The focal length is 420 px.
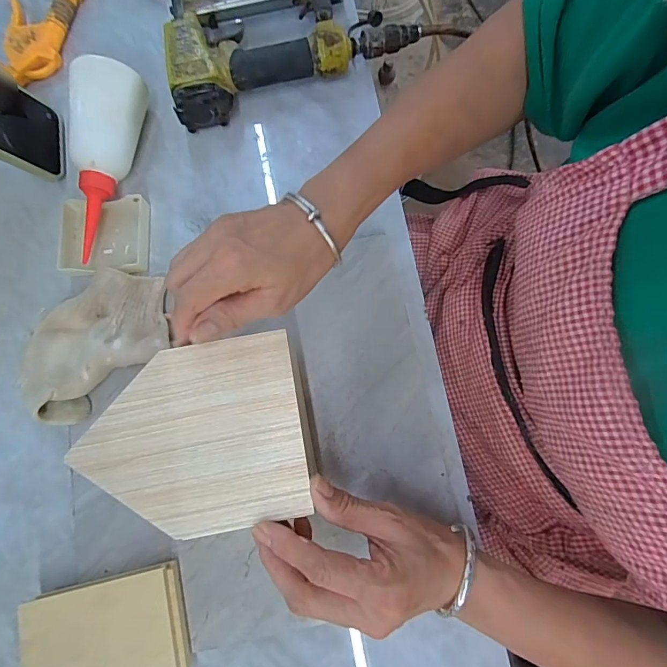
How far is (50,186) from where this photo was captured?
40.4cm

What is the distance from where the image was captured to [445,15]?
4.096 ft

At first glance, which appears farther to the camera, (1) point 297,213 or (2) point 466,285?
(2) point 466,285

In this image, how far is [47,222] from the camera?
39.9cm

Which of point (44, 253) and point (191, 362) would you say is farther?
point (44, 253)

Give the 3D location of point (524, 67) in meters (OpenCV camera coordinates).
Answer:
(0.124, -0.173, 0.270)

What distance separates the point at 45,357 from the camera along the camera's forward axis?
34.6 centimetres

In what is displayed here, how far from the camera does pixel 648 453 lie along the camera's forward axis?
0.653 ft

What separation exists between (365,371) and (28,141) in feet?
1.211

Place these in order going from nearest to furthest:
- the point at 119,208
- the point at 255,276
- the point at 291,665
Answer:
1. the point at 255,276
2. the point at 291,665
3. the point at 119,208

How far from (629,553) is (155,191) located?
0.456 meters

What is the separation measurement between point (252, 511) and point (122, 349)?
0.172 metres

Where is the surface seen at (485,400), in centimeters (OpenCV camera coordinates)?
(12.7, 5.6, 35.1)

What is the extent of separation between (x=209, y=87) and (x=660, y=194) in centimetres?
35.6

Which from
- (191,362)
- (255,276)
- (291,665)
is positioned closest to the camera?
(255,276)

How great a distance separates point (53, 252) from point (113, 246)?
57 mm

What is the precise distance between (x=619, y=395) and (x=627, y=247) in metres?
0.071

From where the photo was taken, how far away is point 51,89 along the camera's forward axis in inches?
16.75

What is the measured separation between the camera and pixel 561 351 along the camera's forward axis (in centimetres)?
23.8

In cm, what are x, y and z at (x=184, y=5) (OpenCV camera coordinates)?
(-14.8, -32.6, 40.9)

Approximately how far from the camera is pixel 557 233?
239 millimetres

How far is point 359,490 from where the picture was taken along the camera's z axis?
0.342 meters

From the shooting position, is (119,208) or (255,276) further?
(119,208)
